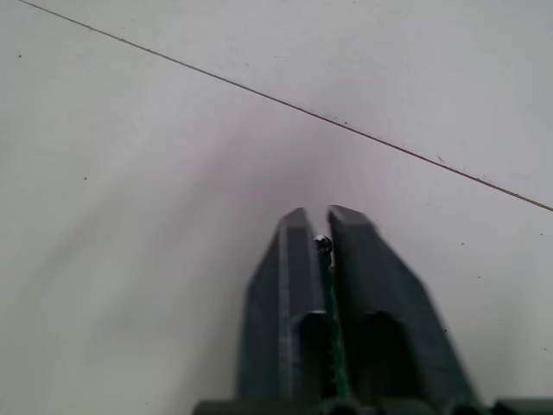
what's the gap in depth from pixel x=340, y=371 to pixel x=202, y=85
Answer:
approximately 9.1 centimetres
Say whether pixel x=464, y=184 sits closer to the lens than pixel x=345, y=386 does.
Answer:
no
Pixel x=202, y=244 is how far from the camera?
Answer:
approximately 11.6 centimetres
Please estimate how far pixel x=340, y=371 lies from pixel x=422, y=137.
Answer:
approximately 11.1 centimetres
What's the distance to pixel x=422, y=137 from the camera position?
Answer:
approximately 14.6 centimetres
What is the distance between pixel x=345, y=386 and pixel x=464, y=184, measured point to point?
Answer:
approximately 10.0 centimetres
